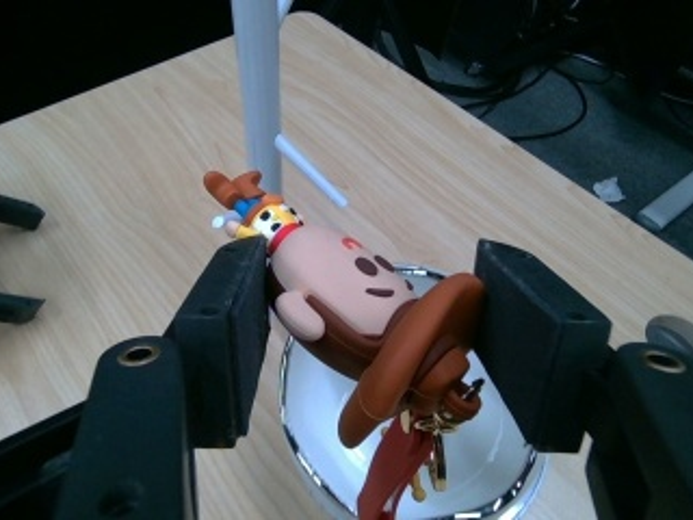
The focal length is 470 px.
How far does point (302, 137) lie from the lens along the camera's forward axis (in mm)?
462

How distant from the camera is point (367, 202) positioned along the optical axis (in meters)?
0.417

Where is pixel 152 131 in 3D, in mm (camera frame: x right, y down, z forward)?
(-190, -126, 454)

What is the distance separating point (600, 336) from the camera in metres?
0.073

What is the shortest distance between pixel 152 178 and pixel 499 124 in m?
1.307

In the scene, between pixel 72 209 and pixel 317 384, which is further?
pixel 72 209

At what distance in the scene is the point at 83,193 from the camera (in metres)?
0.403

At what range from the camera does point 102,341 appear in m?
0.326

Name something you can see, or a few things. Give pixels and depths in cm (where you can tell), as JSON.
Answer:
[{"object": "peg", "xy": [310, 170], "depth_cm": 26.1}, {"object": "red strap", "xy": [388, 482]}]

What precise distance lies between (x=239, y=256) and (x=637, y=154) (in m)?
1.664

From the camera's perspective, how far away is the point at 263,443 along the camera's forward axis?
29.3cm

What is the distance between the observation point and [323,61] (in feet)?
1.764

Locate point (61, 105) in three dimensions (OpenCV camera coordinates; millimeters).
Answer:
(-290, -158, 468)

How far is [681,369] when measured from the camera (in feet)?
0.215

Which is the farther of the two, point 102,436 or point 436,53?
point 436,53

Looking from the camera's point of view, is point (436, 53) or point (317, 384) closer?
point (317, 384)

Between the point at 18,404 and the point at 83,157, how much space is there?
0.763ft

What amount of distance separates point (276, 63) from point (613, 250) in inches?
12.88
